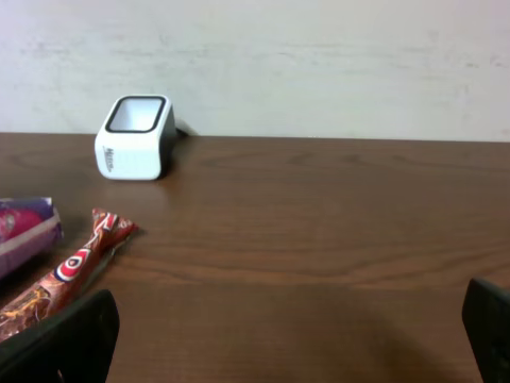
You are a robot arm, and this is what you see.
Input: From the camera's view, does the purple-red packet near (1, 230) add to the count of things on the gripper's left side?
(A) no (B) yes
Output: B
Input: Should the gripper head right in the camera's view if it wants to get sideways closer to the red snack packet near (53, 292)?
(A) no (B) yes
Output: A
